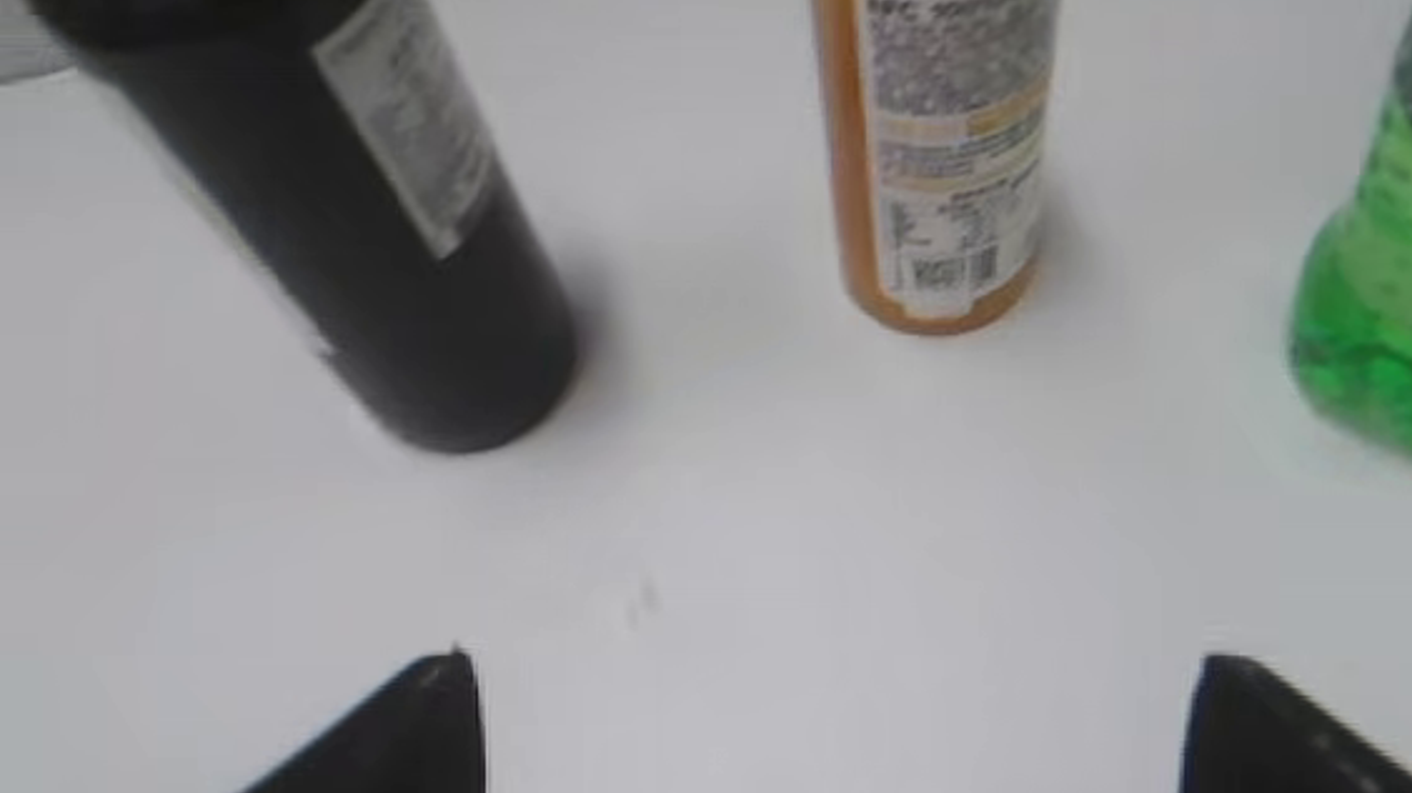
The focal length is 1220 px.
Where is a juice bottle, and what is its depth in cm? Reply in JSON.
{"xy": [947, 81], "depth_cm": 22.8}
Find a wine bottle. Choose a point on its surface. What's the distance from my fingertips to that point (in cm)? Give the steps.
Where the fingertips would meet: pixel (829, 751), depth ≈ 12.0 cm
Wine bottle: pixel (301, 156), depth ≈ 20.5 cm
Forward = object depth - fingertip depth = 20.5 - 12.0 = 8.5 cm
Right of the fingertips ≈ -8.6 cm
Down from the fingertips ≈ -7.6 cm
Straight-line distance = sqrt(forward^2 + right^2 + down^2) = sqrt(8.5^2 + (-8.6)^2 + (-7.6)^2) = 14.3 cm
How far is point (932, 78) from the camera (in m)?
0.228
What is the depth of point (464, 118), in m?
0.229
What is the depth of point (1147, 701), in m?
0.267
